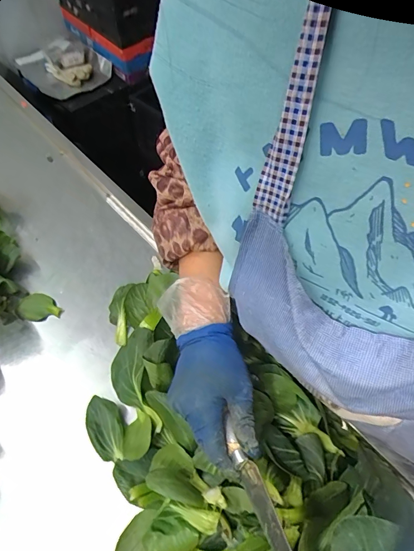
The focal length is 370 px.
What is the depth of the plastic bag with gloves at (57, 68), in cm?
115.9
